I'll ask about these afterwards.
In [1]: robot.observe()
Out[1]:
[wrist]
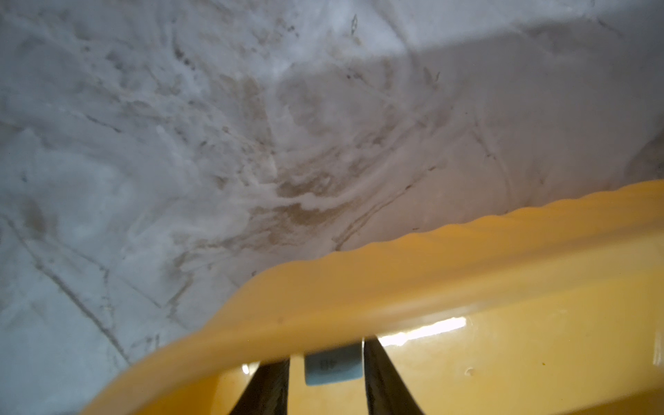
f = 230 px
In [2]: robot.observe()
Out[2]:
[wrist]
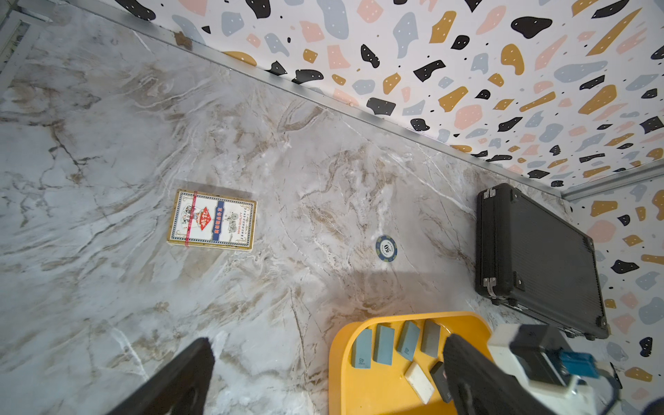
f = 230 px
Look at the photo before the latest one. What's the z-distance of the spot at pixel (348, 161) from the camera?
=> Roughly 3.7 in.
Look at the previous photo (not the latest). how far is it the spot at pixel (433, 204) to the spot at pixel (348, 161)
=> Around 1.6 in, point to point.
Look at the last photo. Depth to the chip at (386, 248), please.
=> The depth is 14.6 in.
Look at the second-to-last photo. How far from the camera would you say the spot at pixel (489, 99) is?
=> Close to 3.7 in.
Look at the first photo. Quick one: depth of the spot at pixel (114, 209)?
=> About 3.6 in.
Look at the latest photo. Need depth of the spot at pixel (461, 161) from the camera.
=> The spot at pixel (461, 161) sits about 20.0 in away.
